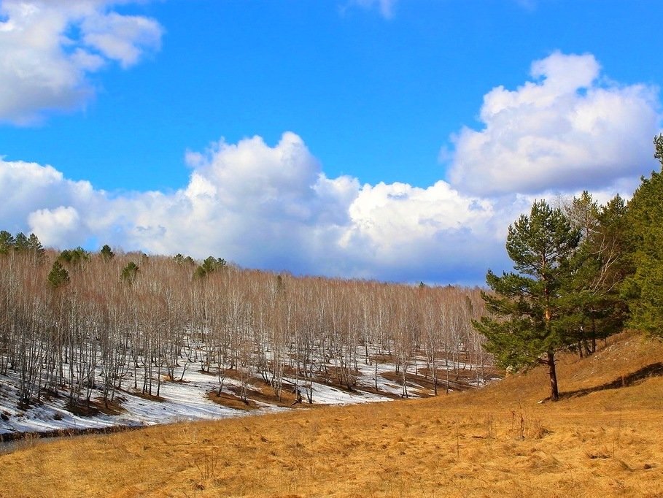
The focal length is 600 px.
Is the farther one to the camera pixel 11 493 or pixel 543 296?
pixel 543 296

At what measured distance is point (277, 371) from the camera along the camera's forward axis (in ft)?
235

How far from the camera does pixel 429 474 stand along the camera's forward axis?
13.1 m

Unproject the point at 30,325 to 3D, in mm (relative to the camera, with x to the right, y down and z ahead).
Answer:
(-30253, 7657, 59848)

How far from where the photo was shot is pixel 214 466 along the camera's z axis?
1544cm

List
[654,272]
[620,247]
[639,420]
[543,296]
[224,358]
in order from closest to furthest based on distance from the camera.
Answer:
[639,420] < [654,272] < [543,296] < [620,247] < [224,358]

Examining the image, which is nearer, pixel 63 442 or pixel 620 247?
pixel 63 442

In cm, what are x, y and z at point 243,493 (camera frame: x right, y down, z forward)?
(-185, 517, 1264)

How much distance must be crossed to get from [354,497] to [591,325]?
27369 millimetres

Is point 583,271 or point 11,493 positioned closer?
point 11,493

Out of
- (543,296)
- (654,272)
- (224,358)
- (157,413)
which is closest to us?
(654,272)

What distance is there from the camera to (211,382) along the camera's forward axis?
67378mm

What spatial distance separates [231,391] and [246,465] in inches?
2023

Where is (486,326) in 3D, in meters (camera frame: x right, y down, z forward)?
(9.43, 4.68, 36.46)

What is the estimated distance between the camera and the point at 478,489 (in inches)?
454

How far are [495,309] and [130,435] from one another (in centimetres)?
2146

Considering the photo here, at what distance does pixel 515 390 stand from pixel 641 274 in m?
13.4

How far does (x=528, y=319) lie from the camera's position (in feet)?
114

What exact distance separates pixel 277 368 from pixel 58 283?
26.4m

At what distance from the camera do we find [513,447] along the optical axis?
1554cm

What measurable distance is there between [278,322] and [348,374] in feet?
39.8

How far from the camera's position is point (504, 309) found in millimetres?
34781

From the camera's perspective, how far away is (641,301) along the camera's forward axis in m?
31.7
